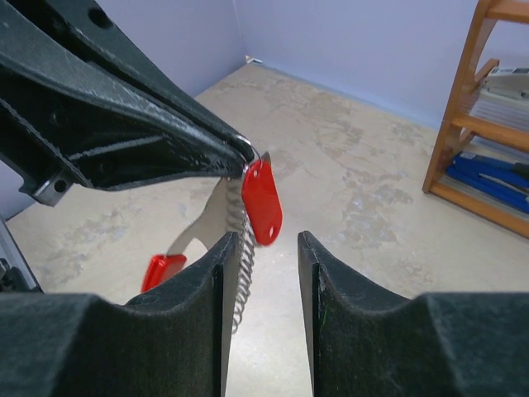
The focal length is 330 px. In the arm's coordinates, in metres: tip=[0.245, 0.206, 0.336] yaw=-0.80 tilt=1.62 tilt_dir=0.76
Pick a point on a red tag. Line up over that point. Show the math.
Red tag: pixel (259, 192)
Going straight down, the gripper lands at: (312, 391)
Gap right in the image ≈ -0.001 m
Gap up in the image ≈ 0.015 m
Image right, in the arm's axes = (cos(yaw), sin(yaw)) = (cos(-0.80), sin(-0.80)) = (0.697, -0.717)
Image up, in the arm's axes = (-sin(yaw), cos(yaw)) = (0.717, 0.697)
Move = gap right * image right + gap up * image up = -0.001 * (0.697, -0.717) + 0.015 * (0.717, 0.697) = (0.010, 0.011) m
Goal = tip + move = (0.245, 0.206) + (0.010, 0.011) = (0.255, 0.217) m
Distance to move = sqrt(0.010^2 + 0.011^2) = 0.015 m
Lined up to begin with (within 0.02 m)? 0.015 < 0.02, so yes
